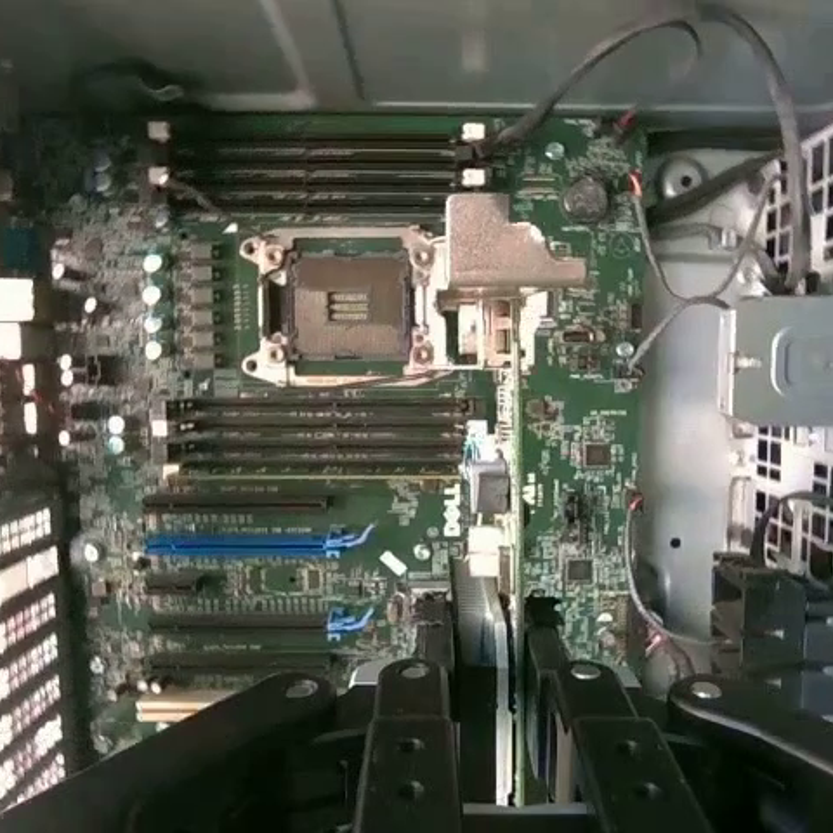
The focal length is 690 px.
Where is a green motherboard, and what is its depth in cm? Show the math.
Location: (292, 464)
Opposite edges: (59, 433), (637, 433)
Size in the image = 637 - 59 = 578 px
Actual size ~ 28.1 cm
Distance from the camera = focal length * actual size / size in the image = 690 * 28.1 / 578 = 33.5 cm
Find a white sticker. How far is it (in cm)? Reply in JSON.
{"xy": [391, 563], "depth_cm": 34.2}
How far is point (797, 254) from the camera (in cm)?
25.9
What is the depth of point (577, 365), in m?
0.331
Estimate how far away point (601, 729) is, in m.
0.089
